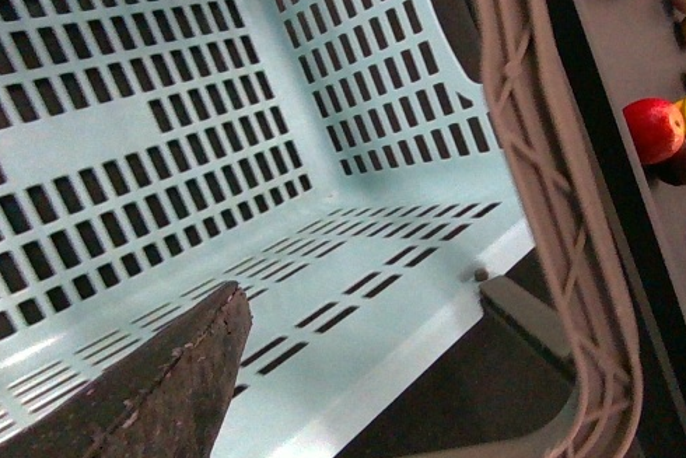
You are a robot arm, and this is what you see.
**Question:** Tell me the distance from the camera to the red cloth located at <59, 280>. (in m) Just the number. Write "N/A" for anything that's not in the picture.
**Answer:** N/A

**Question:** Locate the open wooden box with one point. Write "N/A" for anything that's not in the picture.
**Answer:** N/A

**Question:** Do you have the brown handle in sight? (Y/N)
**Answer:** Y

